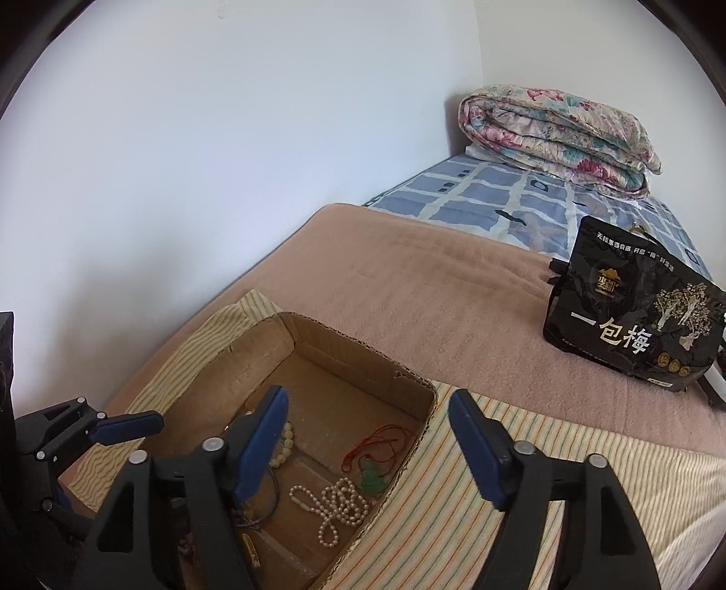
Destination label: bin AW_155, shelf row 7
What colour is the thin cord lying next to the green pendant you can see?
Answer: The cord is red.
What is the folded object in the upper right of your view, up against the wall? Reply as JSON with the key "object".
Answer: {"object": "floral quilt"}
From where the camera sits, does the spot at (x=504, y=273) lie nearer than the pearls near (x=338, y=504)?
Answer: Nope.
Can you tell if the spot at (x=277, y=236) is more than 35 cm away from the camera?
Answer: Yep.
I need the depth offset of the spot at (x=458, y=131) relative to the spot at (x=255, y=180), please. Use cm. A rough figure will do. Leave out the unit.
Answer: 50
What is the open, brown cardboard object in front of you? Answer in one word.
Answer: Box
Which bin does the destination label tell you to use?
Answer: Bin AW_155
